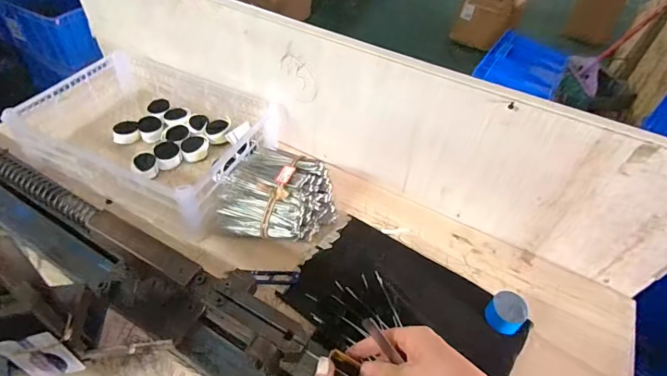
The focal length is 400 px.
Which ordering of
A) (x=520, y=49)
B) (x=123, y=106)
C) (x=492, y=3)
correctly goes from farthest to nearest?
(x=492, y=3), (x=520, y=49), (x=123, y=106)

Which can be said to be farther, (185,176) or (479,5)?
(479,5)

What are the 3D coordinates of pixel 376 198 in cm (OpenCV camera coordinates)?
(8.0, 1.9, 75.7)

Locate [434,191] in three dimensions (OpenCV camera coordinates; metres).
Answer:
(0.176, 0.005, 0.702)

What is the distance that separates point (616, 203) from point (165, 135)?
76.6 centimetres

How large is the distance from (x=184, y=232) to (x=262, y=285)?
0.181 metres

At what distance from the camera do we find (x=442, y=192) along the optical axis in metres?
0.696

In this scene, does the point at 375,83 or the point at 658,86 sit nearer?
the point at 375,83

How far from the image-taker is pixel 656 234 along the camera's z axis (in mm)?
563

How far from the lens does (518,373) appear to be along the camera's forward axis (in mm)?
552

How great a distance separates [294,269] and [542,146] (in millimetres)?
398

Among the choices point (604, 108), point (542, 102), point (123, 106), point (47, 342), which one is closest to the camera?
point (47, 342)

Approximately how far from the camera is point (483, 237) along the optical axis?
70.5 cm

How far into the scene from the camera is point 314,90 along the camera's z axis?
2.258ft

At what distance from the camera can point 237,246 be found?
0.662 m

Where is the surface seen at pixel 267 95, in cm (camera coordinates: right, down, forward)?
(-12.4, -17.4, 73.6)

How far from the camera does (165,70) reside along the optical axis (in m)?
0.797

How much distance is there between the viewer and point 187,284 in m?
0.431

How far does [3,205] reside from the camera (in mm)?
648

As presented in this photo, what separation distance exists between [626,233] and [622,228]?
1.2 centimetres

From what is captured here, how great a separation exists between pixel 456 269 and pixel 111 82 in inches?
30.43

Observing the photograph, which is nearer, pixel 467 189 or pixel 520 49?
pixel 467 189

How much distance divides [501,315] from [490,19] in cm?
225.7
